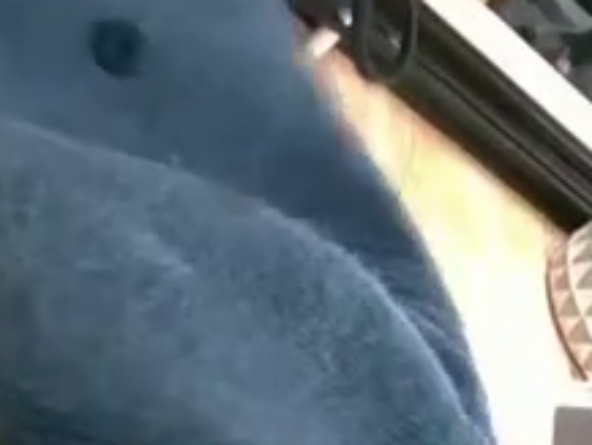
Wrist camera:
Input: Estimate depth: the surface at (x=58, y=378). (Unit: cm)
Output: approximately 6.5 cm
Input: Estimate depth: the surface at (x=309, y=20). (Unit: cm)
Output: approximately 49.1 cm
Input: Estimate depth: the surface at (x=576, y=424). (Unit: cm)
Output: approximately 36.7 cm
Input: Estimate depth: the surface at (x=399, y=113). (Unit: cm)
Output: approximately 51.9 cm
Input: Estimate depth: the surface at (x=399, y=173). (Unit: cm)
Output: approximately 48.1 cm
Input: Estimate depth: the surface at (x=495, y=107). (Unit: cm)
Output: approximately 58.6 cm
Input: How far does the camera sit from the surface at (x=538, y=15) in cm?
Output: approximately 319.6 cm
